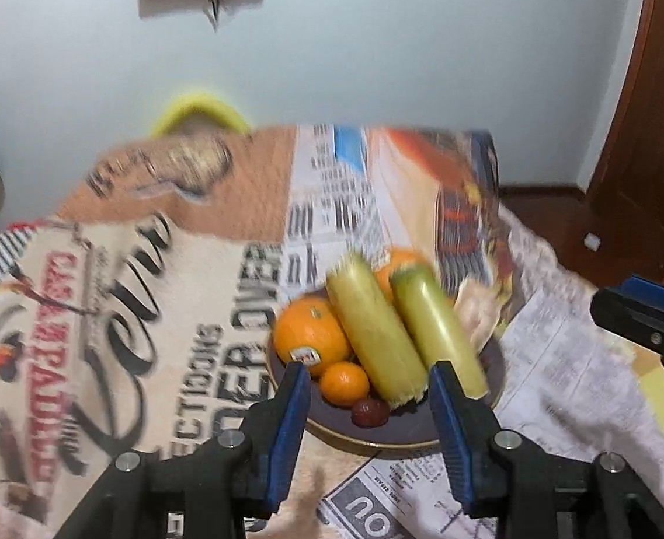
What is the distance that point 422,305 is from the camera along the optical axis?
0.255 metres

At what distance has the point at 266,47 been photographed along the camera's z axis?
3.431 ft

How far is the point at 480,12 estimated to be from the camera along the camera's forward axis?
3.543 feet

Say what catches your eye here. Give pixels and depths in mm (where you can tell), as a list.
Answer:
- small sticker (305, 356)
- newspaper-and-poster table covering (149, 277): 325 mm
- small orange mandarin (345, 382): 236 mm
- small dark red fruit (368, 412): 232 mm

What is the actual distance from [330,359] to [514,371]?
0.166m

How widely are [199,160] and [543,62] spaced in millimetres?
1638

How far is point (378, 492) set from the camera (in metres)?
0.203

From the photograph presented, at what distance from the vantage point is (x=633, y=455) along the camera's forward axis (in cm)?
19.6

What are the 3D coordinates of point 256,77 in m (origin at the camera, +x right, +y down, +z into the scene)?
(-0.278, -0.669, 1.109)

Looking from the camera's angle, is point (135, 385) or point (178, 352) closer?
point (135, 385)

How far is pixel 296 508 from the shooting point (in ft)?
0.637

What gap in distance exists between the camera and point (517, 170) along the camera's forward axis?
1.684 m

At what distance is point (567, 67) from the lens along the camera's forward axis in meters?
1.301

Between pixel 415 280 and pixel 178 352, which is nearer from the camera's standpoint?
pixel 415 280

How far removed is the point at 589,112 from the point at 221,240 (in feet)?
6.966

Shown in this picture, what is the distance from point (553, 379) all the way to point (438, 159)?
1.239 feet

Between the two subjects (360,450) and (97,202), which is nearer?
(360,450)

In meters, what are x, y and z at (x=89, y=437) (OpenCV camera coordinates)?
(-0.187, 0.121, 0.201)
